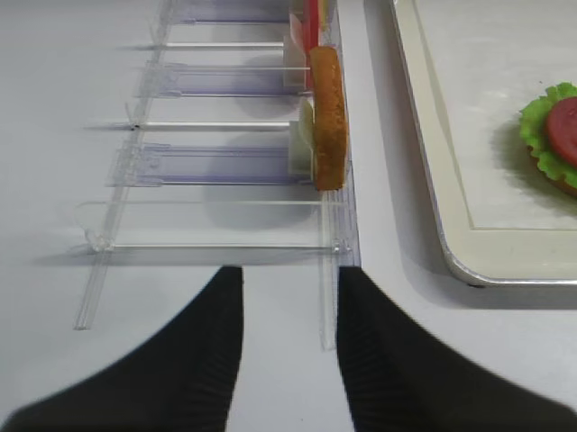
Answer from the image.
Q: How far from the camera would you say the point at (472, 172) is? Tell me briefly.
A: I'd say 34.7cm.
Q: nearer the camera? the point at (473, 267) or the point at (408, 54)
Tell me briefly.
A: The point at (473, 267) is closest.
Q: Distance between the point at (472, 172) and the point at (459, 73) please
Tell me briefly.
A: It comes to 11.6cm.
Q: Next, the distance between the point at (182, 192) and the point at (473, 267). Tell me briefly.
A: It's about 21.8cm.
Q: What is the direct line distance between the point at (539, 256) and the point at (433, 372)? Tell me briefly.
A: Somewhere around 28.2cm.
